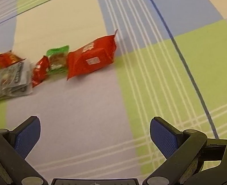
**Find the distance between the spot at pixel 95,86 and the camera.**
Roughly 23.6 cm.

**What is the direct line distance between the big red pack at 91,59 and the spot at pixel 27,13?**
Roughly 20.0 cm.

**Quick check: how far is the spot at pixel 95,86 from the spot at pixel 147,159?**
Roughly 9.8 cm.

**Who's farther from the camera here, the big red pack at 91,59 or the spot at pixel 0,50?**
The spot at pixel 0,50.

**How far into the scene is the spot at pixel 175,86, counting from the camera?**
Roughly 21.2 cm.

**Tell me the distance from the viewpoint to the spot at pixel 208,90.**
Roughly 20.0 cm.

